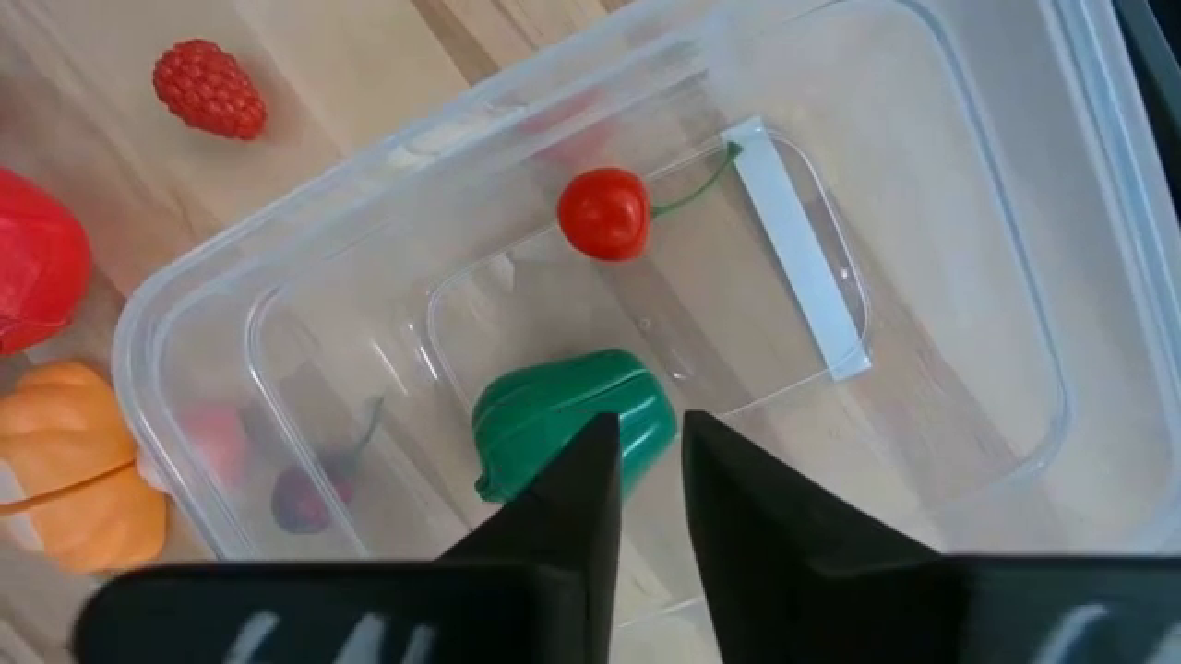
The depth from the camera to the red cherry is 16 cm.
